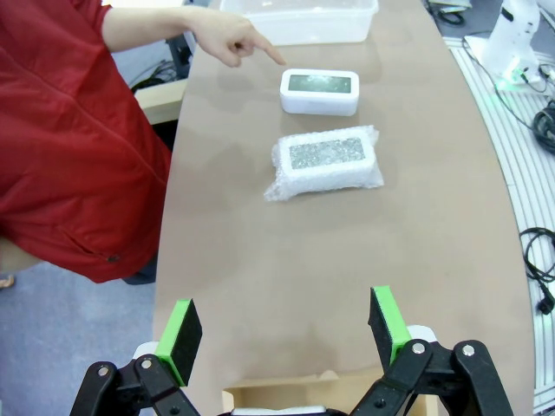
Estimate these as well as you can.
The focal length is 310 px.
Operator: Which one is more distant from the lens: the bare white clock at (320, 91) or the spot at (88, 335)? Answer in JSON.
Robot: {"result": "spot at (88, 335)"}
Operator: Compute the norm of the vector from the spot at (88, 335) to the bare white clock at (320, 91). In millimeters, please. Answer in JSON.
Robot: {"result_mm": 1628}
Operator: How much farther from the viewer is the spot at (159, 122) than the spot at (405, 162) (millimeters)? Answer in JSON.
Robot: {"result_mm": 1096}
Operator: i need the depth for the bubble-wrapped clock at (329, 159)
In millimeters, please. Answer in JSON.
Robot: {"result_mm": 448}
